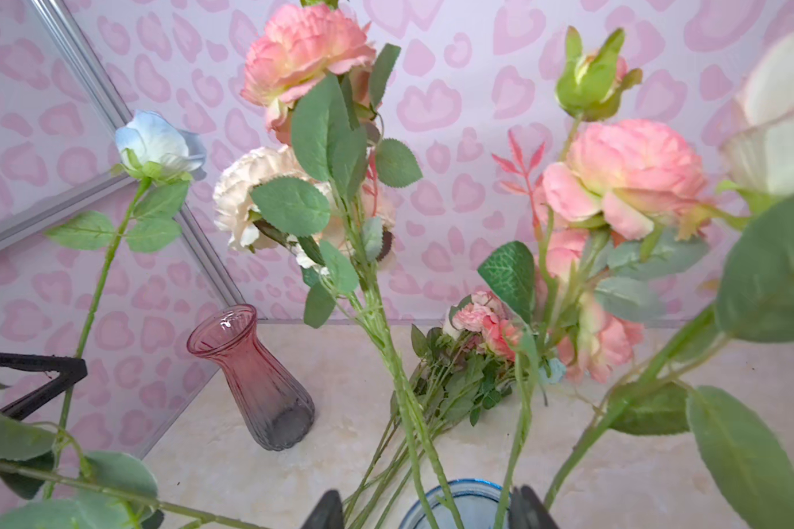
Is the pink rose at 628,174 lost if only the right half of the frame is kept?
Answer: No
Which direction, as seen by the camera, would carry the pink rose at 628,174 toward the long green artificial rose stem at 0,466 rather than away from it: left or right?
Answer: Left
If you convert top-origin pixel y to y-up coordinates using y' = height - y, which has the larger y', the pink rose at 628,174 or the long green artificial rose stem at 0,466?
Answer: The pink rose
